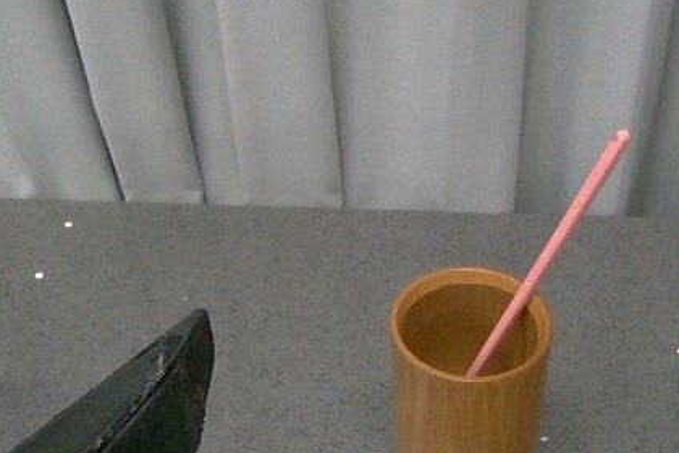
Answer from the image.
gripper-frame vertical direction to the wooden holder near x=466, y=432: Down.
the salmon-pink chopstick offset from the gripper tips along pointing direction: 200 mm.
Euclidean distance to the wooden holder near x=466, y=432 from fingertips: 222 mm.
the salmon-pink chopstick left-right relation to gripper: Right.
